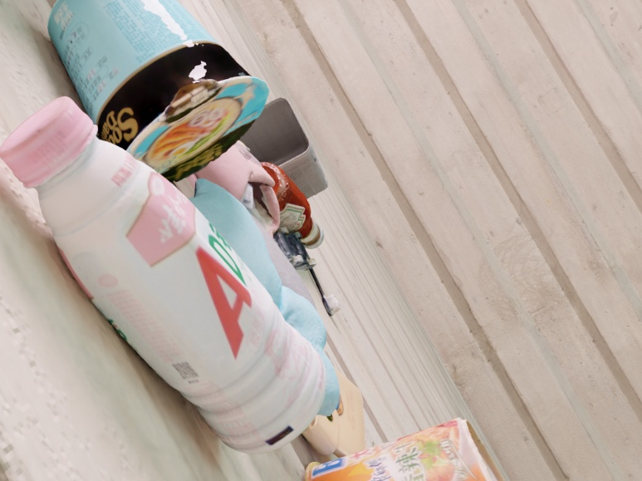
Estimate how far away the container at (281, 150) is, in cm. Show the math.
Edge pixels: (266, 104), (314, 195)
Actual size ≈ 12.8 cm
Apparent size = √((314 − 266)² + (195 − 104)²) = 103 px
Focal length ≈ 760 px
Distance from the camera = focal length × actual size / apparent size = 760 × 12.8 / 103 = 94.4 cm
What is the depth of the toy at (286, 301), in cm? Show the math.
Edge pixels: (202, 179), (339, 406)
Actual size ≈ 16.7 cm
Apparent size = √((339 − 202)² + (406 − 179)²) = 265 px
Distance from the camera = focal length × actual size / apparent size = 760 × 16.7 / 265 = 47.9 cm
